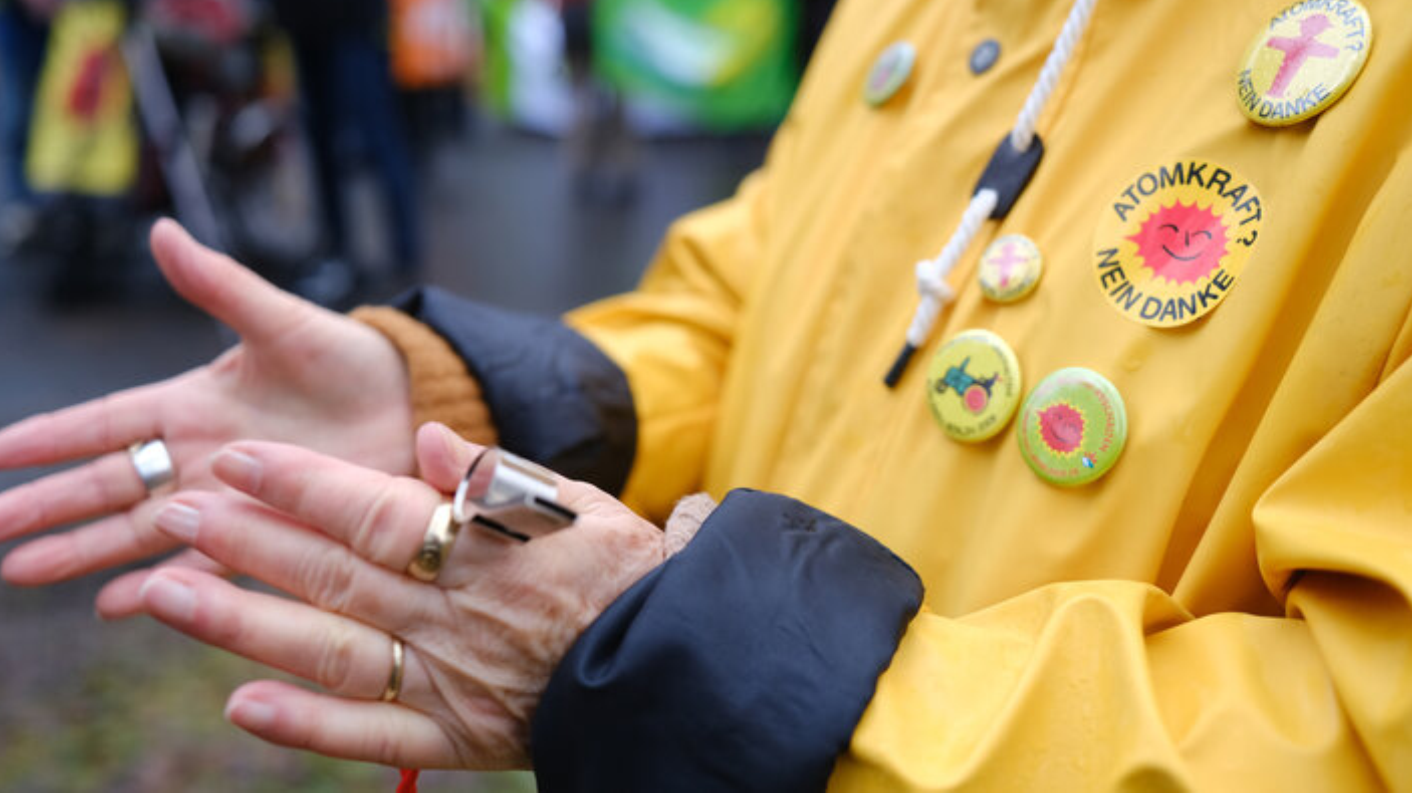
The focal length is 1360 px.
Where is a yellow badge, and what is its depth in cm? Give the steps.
Pixel: (1175, 241)
Edges: (1113, 306), (1240, 175)
Size in pixels = sqrt((1240 - 1113)**2 + (306 - 175)**2) = 182 px
Actual size ~ 5.4 cm
Distance = focal length * actual size / size in pixels = 1360 * 5.4 / 182 = 40.4 cm
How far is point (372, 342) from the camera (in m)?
0.547
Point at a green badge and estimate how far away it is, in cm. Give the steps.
Pixel: (1073, 426)
Edges: (1055, 482), (1089, 370)
Size in pixels = sqrt((1089 - 1055)**2 + (482 - 370)**2) = 117 px
Actual size ~ 3.5 cm
Distance = focal length * actual size / size in pixels = 1360 * 3.5 / 117 = 40.7 cm
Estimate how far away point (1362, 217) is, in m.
0.376
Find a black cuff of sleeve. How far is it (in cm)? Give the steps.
Pixel: (539, 386)
Edges: (424, 288), (633, 464)
Size in pixels = sqrt((633 - 424)**2 + (464 - 288)**2) = 273 px
Actual size ~ 11.1 cm
Distance = focal length * actual size / size in pixels = 1360 * 11.1 / 273 = 55.3 cm
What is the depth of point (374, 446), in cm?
54.0
